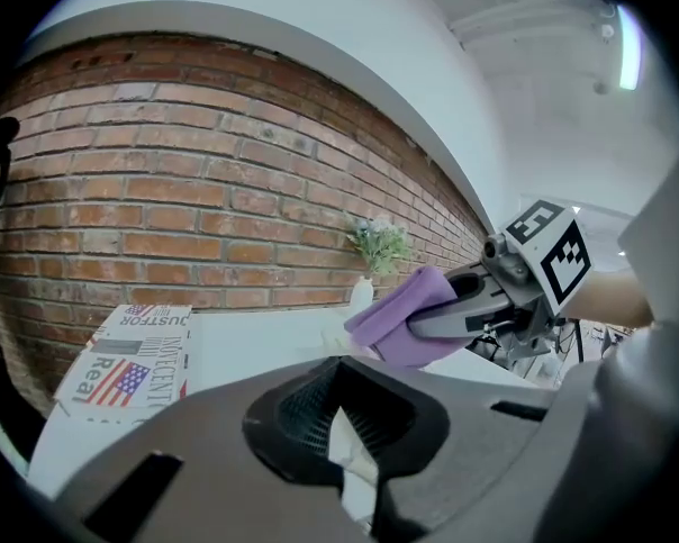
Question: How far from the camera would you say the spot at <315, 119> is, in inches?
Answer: ~14.8 in

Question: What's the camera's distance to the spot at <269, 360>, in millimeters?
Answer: ~263 mm

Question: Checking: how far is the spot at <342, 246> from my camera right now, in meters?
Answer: ~0.529 m

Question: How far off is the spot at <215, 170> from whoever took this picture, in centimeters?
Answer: ~29.0 cm

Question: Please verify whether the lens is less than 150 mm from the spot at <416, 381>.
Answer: Yes

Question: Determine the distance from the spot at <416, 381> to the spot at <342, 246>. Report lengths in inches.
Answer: ~19.0 in

